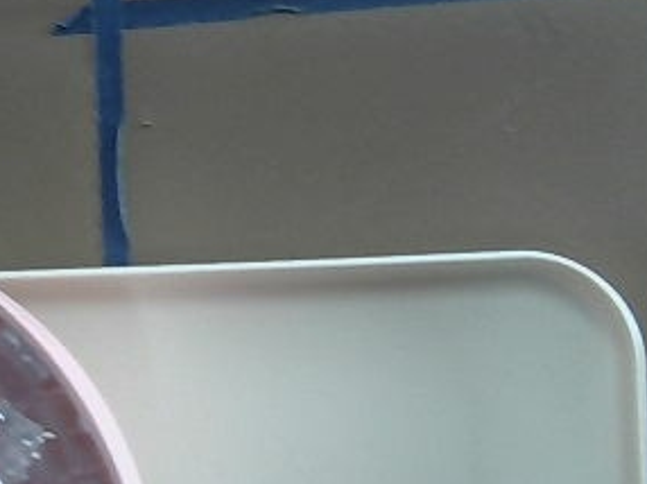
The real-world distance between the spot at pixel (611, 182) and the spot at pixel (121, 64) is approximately 6.5 in.
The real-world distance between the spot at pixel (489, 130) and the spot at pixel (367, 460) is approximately 4.5 in.
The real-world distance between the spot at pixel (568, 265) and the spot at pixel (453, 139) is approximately 2.1 in.
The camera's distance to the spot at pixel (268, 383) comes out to 13.6 in.
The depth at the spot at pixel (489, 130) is 13.6 in.
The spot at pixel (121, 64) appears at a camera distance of 13.9 in.
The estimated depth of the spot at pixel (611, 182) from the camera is 13.5 in.
